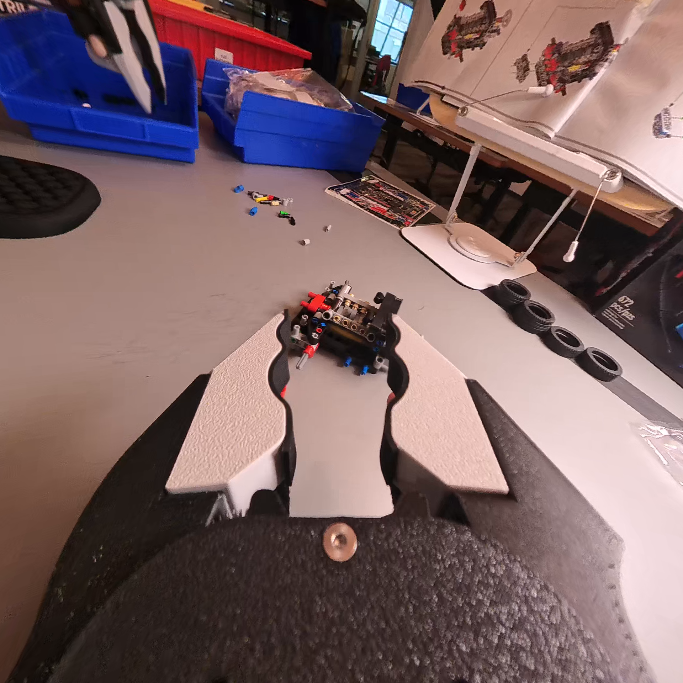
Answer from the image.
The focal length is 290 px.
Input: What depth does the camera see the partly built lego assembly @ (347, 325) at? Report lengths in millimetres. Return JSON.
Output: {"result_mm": 238}
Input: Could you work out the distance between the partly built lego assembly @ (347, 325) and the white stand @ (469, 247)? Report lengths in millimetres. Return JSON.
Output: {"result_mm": 342}
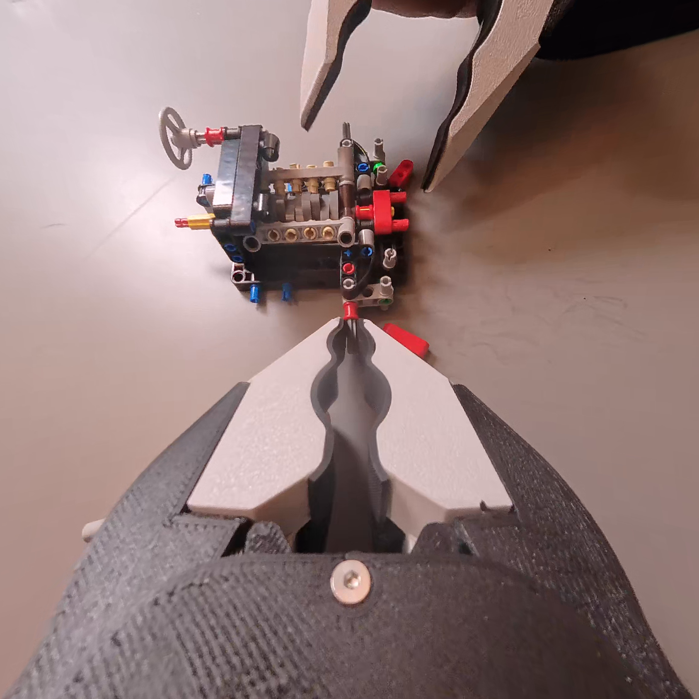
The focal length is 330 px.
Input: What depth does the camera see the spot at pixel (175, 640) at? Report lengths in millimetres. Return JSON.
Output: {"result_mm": 44}
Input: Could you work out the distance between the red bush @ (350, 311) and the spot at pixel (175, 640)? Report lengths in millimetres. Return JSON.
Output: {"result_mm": 117}
